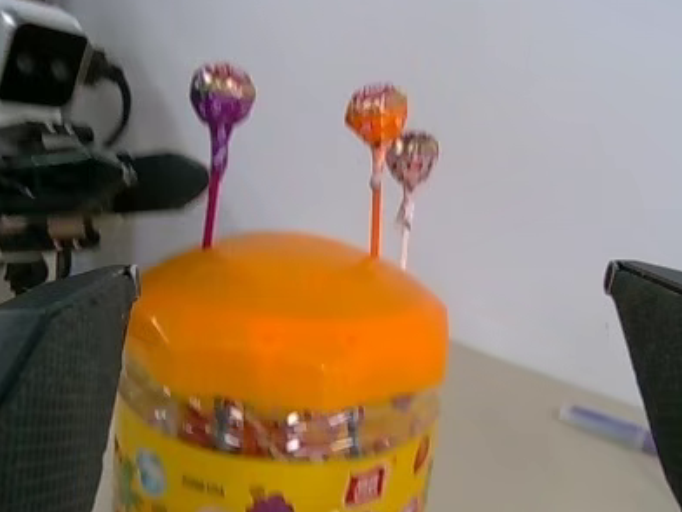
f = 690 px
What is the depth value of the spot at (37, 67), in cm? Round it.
about 30 cm
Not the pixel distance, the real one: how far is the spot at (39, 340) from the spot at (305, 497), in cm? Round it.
about 19 cm
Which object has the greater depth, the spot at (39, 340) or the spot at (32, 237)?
the spot at (32, 237)
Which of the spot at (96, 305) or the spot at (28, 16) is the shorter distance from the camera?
the spot at (96, 305)
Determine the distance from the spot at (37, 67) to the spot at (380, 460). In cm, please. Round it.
about 23 cm
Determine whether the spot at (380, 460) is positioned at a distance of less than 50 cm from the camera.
yes
